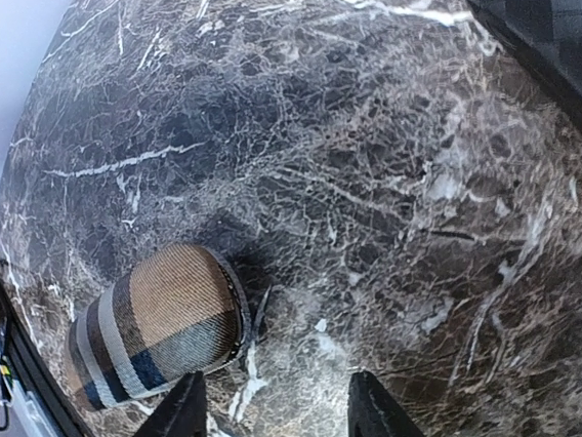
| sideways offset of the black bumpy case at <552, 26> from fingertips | right: 4 inches |
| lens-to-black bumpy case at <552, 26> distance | 3 inches |
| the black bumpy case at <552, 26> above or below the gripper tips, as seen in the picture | above |
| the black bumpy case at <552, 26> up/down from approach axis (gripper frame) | up: 4 inches |
